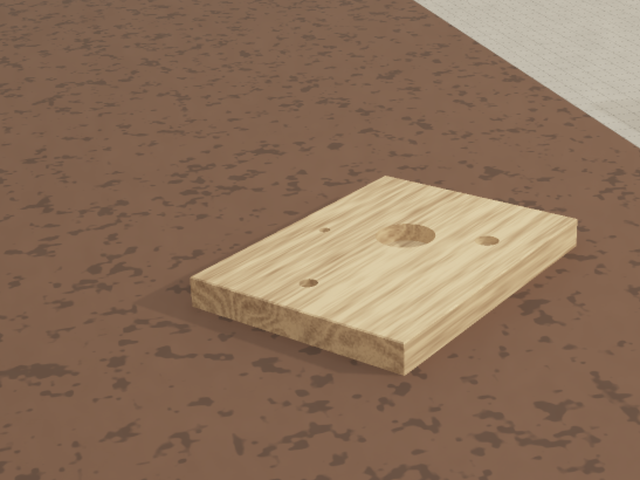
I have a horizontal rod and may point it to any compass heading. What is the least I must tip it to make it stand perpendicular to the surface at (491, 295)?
about 0 deg
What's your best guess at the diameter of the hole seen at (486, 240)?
about 0.01m
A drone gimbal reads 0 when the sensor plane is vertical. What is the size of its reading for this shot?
about 23 deg
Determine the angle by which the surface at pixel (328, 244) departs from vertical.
about 90 deg
